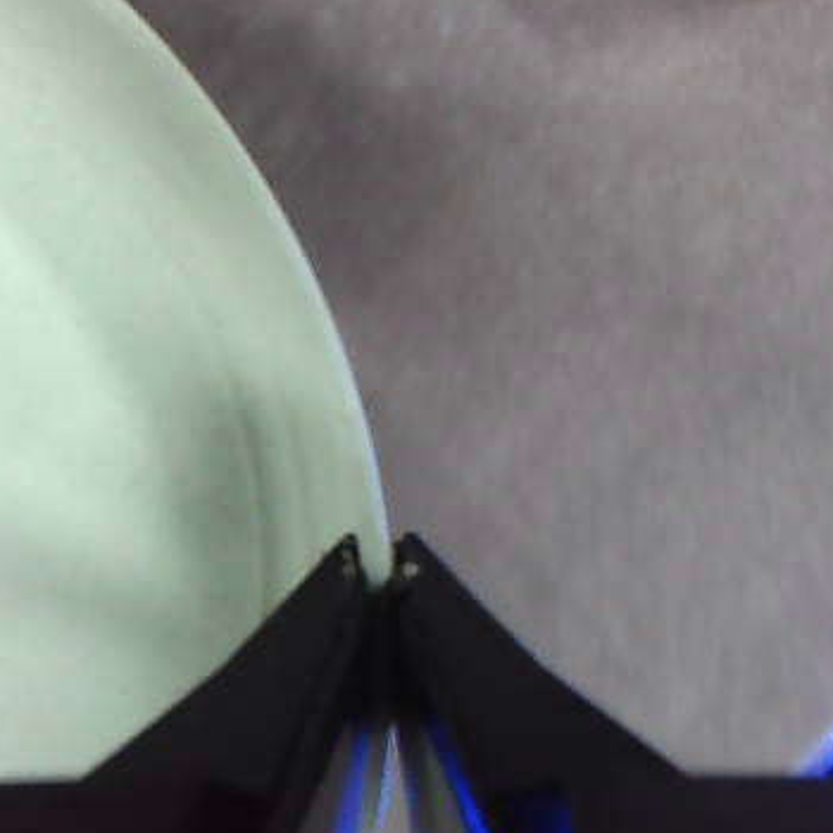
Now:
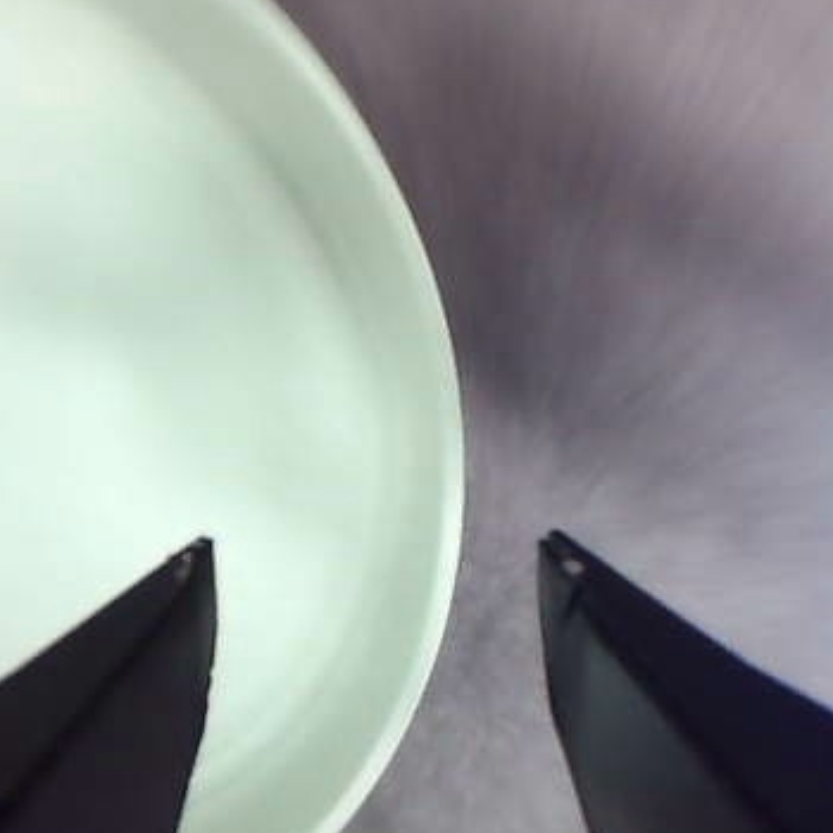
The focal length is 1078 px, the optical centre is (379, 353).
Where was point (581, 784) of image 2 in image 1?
on the gripper
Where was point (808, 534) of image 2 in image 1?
out of view
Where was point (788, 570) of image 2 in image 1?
out of view
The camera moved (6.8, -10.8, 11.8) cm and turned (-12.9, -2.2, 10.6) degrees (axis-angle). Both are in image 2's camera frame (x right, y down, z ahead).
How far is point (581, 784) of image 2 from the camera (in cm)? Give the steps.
Match in image 1: it moves with the camera, so can't triangulate
Depth ≈ 11.5 cm
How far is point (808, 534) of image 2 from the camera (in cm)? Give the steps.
Match in image 1: out of view, so can't triangulate
Depth ≈ 17.8 cm
